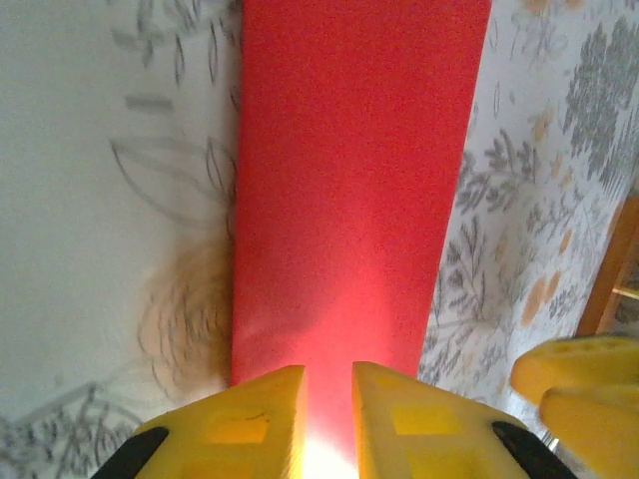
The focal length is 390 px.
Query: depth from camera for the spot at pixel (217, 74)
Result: Around 0.073 m.
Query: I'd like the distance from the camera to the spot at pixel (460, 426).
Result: Around 0.063 m.
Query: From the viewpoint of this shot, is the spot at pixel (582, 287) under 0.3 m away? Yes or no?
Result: No.
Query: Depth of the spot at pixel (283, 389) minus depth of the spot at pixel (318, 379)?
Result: Around -0.042 m.
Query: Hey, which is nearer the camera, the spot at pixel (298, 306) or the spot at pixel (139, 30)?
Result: The spot at pixel (139, 30).
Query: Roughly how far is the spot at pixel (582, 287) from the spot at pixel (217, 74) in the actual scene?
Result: Around 0.447 m.
